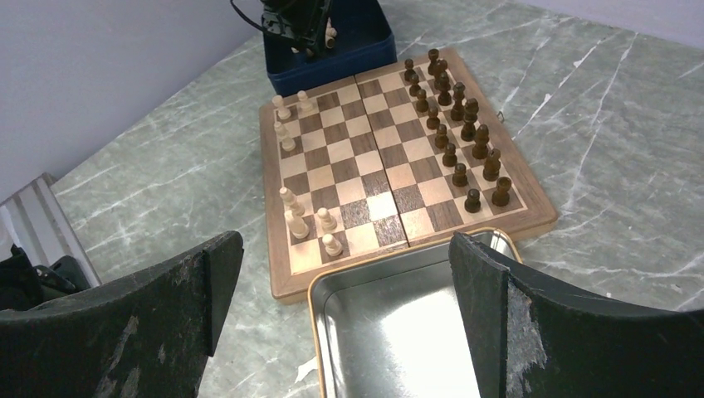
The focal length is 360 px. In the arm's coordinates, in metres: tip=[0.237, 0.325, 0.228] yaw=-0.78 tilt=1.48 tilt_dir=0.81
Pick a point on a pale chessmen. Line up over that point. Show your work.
Pale chessmen: at (299, 228)
Going straight down, the gripper lands at: (399, 351)
Error right in the image ≈ -0.091 m
Error up in the image ≈ 0.114 m
Image right, in the arm's axes = (cos(yaw), sin(yaw)) = (cos(-0.78), sin(-0.78)) = (0.711, -0.703)
Image up, in the arm's axes = (-sin(yaw), cos(yaw)) = (0.703, 0.711)
Move = error right × image right + error up × image up = -0.091 × (0.711, -0.703) + 0.114 × (0.703, 0.711) = (0.015, 0.145) m
Target = tip + move = (0.237, 0.325) + (0.015, 0.145) = (0.252, 0.470) m
Length of the move = √(0.015² + 0.145²) = 0.146 m
Lined up already (within 0.02 m)? 0.146 ≥ 0.02, so no
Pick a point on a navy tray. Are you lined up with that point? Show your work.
Navy tray: at (363, 51)
Going straight down, the gripper lands at: (399, 351)
Error right in the image ≈ -0.021 m
Error up in the image ≈ 0.369 m
Image right, in the arm's axes = (cos(yaw), sin(yaw)) = (cos(-0.78), sin(-0.78)) = (0.711, -0.703)
Image up, in the arm's axes = (-sin(yaw), cos(yaw)) = (0.703, 0.711)
Move = error right × image right + error up × image up = -0.021 × (0.711, -0.703) + 0.369 × (0.703, 0.711) = (0.244, 0.277) m
Target = tip + move = (0.237, 0.325) + (0.244, 0.277) = (0.481, 0.602) m
Length of the move = √(0.244² + 0.277²) = 0.369 m
Lined up (within 0.02 m)? 0.369 ≥ 0.02, so no
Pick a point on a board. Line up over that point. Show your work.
Board: at (363, 169)
Going straight down, the gripper lands at: (399, 351)
Error right in the image ≈ -0.028 m
Error up in the image ≈ 0.192 m
Image right, in the arm's axes = (cos(yaw), sin(yaw)) = (cos(-0.78), sin(-0.78)) = (0.711, -0.703)
Image up, in the arm's axes = (-sin(yaw), cos(yaw)) = (0.703, 0.711)
Move = error right × image right + error up × image up = -0.028 × (0.711, -0.703) + 0.192 × (0.703, 0.711) = (0.115, 0.156) m
Target = tip + move = (0.237, 0.325) + (0.115, 0.156) = (0.352, 0.481) m
Length of the move = √(0.115² + 0.156²) = 0.194 m
Lined up already (within 0.02 m)? 0.194 ≥ 0.02, so no
